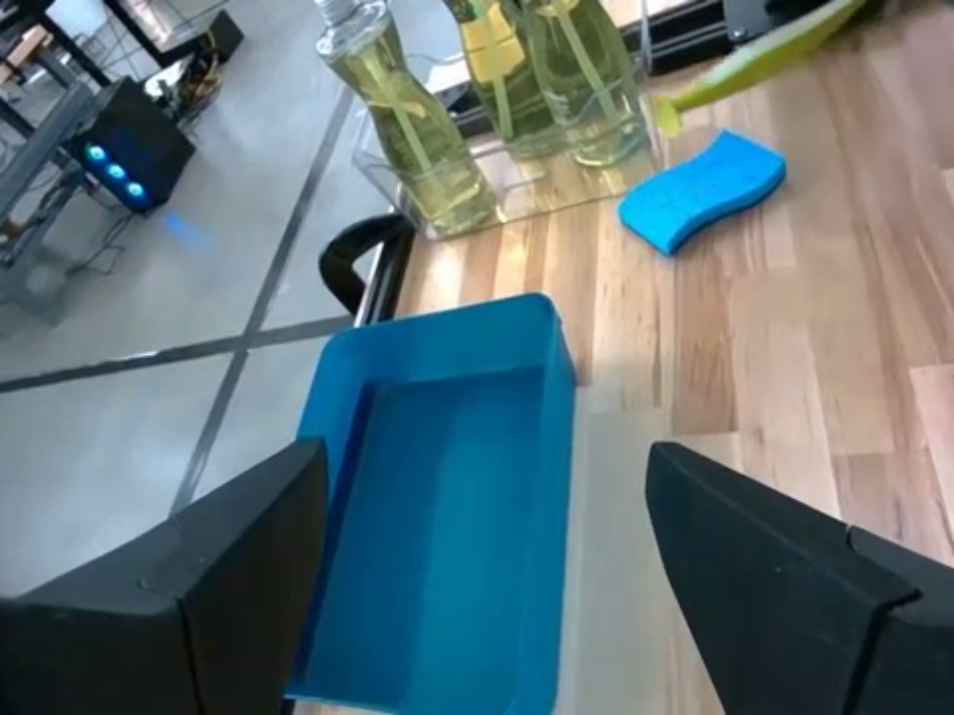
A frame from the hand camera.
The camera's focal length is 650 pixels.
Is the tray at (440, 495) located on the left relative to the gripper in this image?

yes

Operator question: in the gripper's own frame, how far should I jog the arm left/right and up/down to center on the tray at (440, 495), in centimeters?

1 centimeter left; 19 centimeters down

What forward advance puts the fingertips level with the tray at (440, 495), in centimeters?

approximately 30 centimeters

